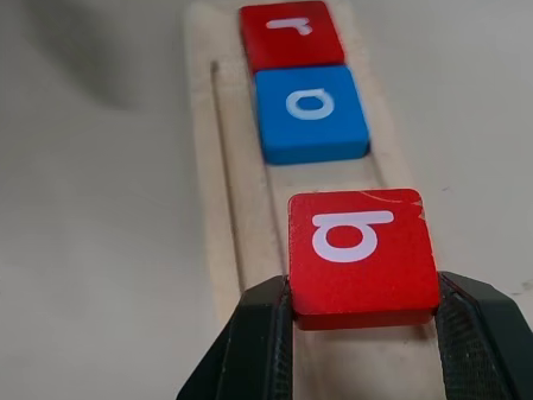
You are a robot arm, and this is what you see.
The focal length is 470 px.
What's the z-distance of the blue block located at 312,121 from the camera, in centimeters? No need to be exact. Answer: 14 cm
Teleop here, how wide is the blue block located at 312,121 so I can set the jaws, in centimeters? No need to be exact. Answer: 3 cm
